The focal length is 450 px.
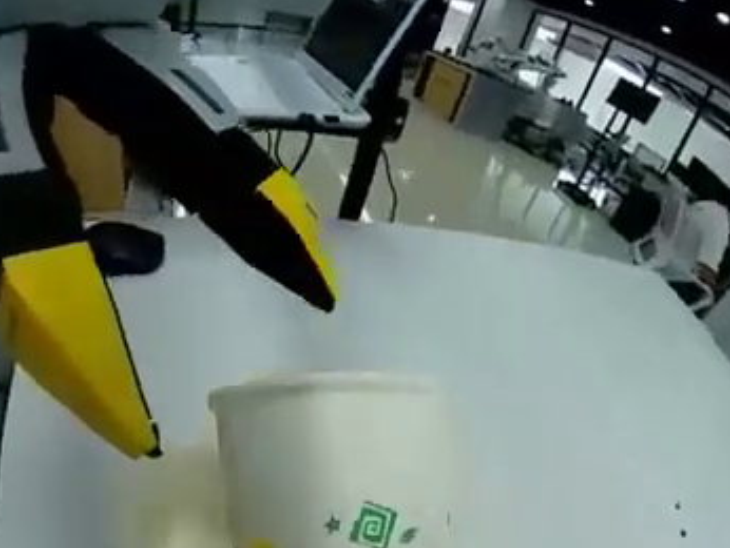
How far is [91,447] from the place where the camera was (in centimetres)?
23.9

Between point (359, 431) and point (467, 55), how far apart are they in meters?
5.376

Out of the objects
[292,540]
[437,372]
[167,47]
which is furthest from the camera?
[437,372]

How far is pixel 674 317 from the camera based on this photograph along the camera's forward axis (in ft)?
2.501

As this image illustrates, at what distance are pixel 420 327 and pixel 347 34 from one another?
0.375 metres

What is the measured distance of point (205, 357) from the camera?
1.093 ft

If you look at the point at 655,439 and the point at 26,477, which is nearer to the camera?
the point at 26,477

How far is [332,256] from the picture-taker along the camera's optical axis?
1.652 feet

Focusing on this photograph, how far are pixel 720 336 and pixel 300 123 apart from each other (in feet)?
3.223

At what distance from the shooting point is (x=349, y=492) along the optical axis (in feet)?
0.255

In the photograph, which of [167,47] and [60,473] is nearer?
[167,47]

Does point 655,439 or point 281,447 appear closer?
point 281,447

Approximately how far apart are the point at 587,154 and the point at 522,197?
147.7 cm

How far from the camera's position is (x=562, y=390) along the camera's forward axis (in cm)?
43.9

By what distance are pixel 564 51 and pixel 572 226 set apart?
3.236m

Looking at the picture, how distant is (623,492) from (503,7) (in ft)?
20.797

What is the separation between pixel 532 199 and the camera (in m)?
3.362

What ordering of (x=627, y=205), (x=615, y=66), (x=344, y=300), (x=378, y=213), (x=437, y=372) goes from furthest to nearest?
(x=615, y=66) → (x=627, y=205) → (x=378, y=213) → (x=344, y=300) → (x=437, y=372)

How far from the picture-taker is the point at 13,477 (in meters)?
0.199

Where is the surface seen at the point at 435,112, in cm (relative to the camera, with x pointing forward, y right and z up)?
(460.5, 77.1, 179.9)

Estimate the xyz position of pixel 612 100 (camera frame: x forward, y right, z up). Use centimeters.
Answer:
(322.9, 212.8, 163.0)

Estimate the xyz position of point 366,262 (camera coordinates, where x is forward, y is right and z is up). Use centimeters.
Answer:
(51.4, 0.1, 1.4)

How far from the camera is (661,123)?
400.0 centimetres
